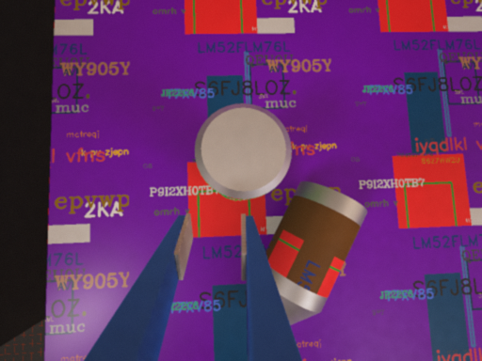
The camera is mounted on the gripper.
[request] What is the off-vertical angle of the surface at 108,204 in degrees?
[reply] 90°
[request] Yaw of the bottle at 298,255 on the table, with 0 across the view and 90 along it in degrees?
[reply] 62°
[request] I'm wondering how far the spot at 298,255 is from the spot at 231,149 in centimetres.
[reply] 11.4 centimeters
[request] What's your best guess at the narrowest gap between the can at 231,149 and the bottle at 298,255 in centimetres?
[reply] 3.0 centimeters
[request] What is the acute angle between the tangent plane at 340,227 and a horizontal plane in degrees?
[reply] 10°
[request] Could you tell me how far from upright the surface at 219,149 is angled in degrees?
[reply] 90°
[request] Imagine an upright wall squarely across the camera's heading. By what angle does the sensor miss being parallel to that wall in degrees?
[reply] 84°
